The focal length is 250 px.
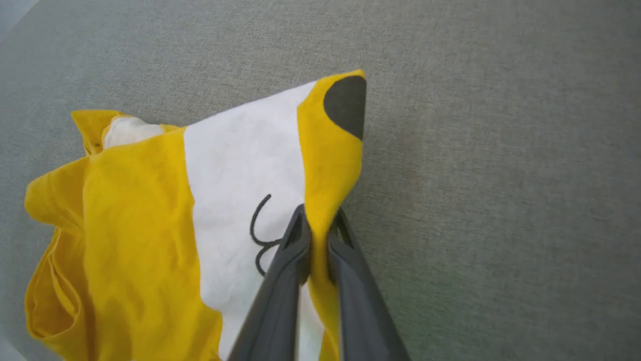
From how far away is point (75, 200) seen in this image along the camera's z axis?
0.495 feet

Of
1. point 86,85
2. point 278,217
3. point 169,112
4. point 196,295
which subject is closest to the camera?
point 278,217

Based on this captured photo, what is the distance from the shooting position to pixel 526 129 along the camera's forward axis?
14.7 cm

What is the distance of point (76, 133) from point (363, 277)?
0.941ft

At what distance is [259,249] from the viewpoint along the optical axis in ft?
0.369

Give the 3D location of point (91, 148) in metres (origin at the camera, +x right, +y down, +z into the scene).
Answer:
(-0.172, -0.023, 0.182)

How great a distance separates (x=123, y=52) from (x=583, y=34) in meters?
0.406

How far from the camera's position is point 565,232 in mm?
126

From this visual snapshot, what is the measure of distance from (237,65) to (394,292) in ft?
0.676

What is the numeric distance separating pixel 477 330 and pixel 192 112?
0.237m

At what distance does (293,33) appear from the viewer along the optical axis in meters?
0.212

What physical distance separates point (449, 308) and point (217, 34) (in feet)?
0.923

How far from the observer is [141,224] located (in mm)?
139

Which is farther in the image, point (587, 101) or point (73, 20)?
point (73, 20)

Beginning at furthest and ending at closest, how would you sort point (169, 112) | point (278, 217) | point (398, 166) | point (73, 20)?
point (73, 20) > point (169, 112) > point (398, 166) > point (278, 217)

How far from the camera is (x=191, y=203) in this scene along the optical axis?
0.131m

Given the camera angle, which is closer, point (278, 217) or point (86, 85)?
point (278, 217)

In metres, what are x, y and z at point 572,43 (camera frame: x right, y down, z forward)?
(0.183, -0.098, 0.166)

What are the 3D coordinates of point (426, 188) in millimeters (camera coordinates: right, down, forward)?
(63, 6, 145)

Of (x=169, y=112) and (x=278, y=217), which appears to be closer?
(x=278, y=217)

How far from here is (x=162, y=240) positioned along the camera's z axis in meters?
0.136

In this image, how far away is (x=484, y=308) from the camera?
4.88 inches

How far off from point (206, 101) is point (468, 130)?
0.631 ft
